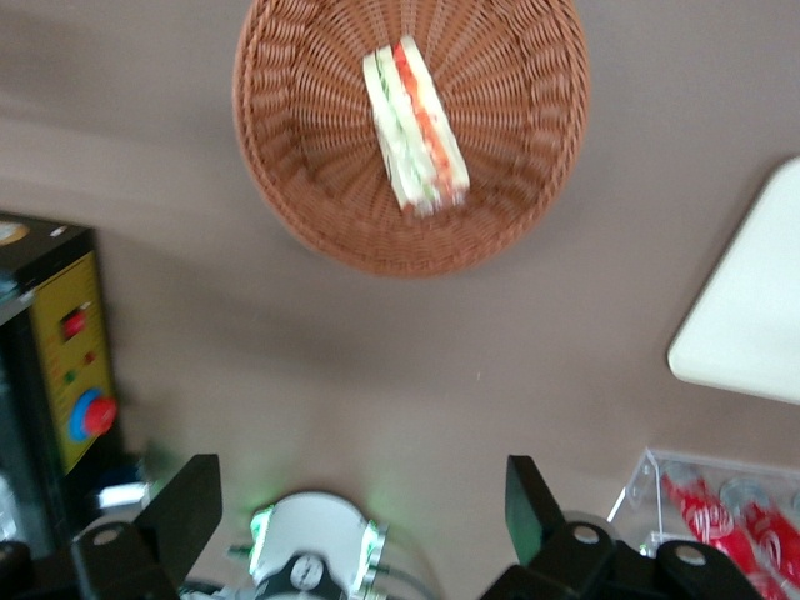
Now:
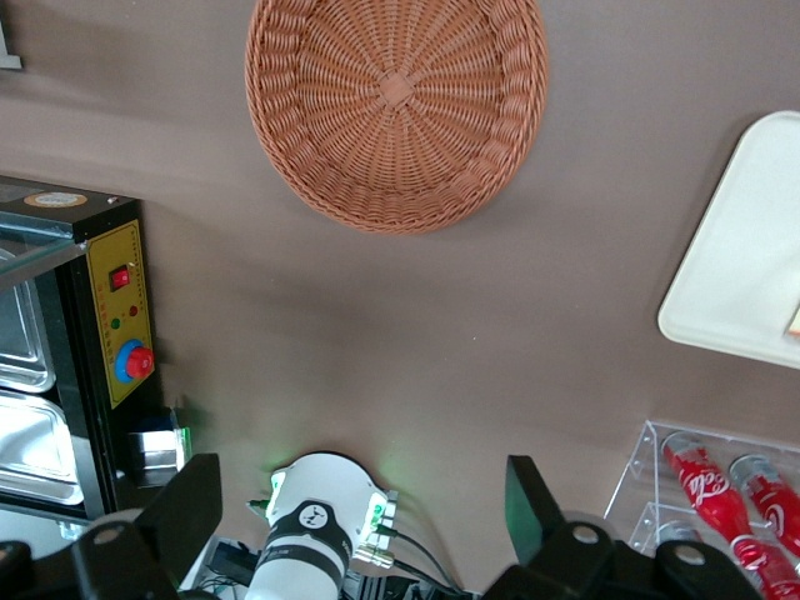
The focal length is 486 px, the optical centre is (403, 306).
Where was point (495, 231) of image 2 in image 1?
[509, 269]
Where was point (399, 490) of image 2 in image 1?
[390, 523]
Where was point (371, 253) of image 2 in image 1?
[371, 289]
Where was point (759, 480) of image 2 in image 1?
[752, 507]
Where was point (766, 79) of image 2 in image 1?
out of view
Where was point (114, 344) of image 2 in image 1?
[67, 401]
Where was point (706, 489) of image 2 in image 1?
[712, 526]
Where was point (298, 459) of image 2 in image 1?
[282, 499]
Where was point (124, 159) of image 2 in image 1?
[72, 180]
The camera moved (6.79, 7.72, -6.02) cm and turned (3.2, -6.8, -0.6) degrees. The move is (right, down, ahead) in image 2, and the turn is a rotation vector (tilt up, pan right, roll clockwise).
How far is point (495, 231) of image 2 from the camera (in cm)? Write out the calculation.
Match in image 1: (509, 269)
Lens distortion: small
With the camera's turn undone = (509, 269) rotated by (-3.2, 6.8, 0.6) degrees = (571, 297)
Disparity in x = 571 - 495 = 76 px
Pixels from centre = 571 - 403 = 168 px
Depth = (focal length * move right - pixels from centre * move ahead) / disparity = (486 * 6.79 - 168 * (-6.02)) / 76 = (3299.94 - (-1011.36)) / 76 = 4311.3 / 76 = 56.7 cm
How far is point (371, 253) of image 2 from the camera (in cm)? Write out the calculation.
Match in image 1: (371, 289)
Lens distortion: small
With the camera's turn undone = (371, 289) rotated by (-3.2, 6.8, 0.6) degrees = (429, 316)
Disparity in y = 316 - 253 = 63 px
Pixels from centre = 316 - 306 = 10 px
Depth = (focal length * move down - pixels from centre * move ahead) / disparity = (486 * 7.72 - 10 * (-6.02)) / 63 = (3751.92 - (-60.2)) / 63 = 3812.12 / 63 = 60.5 cm
